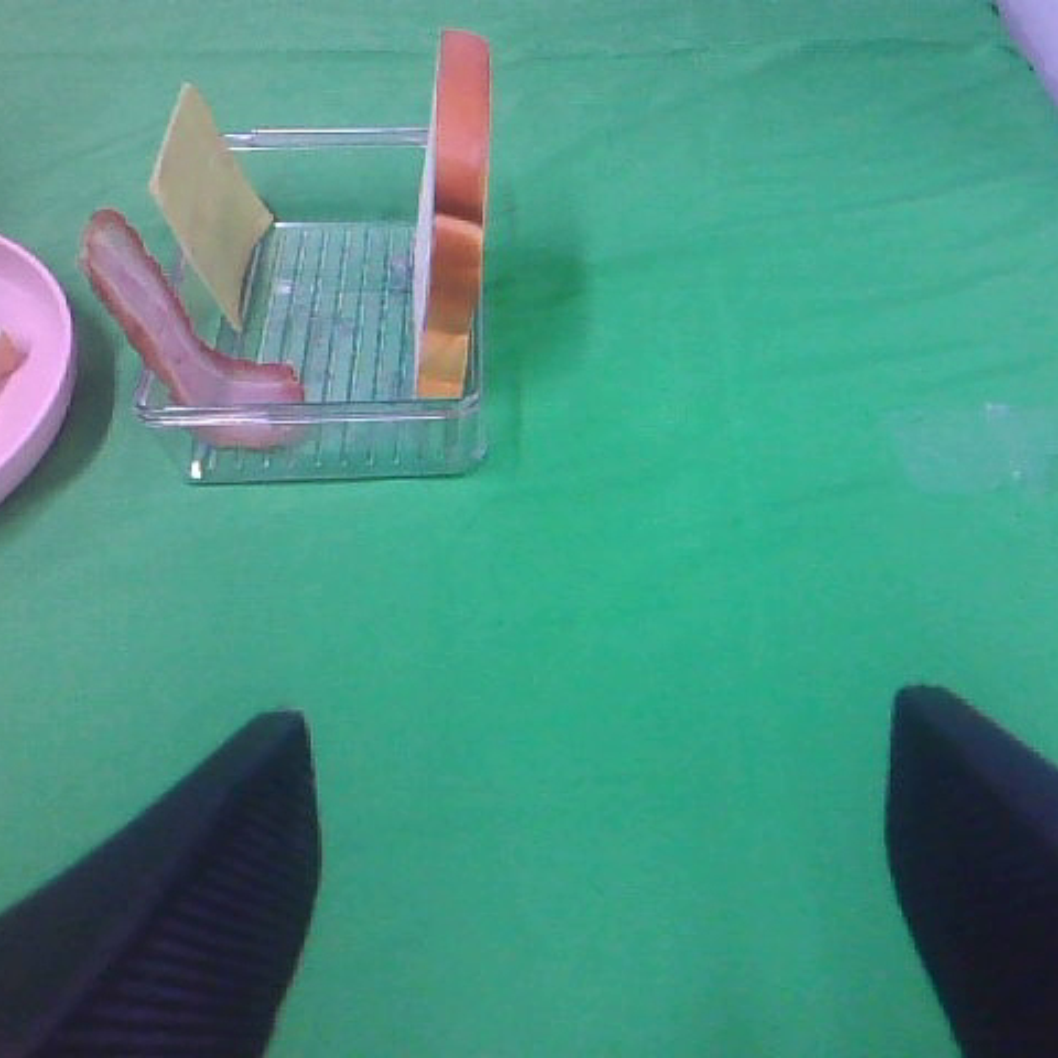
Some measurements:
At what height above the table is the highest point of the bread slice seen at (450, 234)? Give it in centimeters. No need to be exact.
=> 14cm
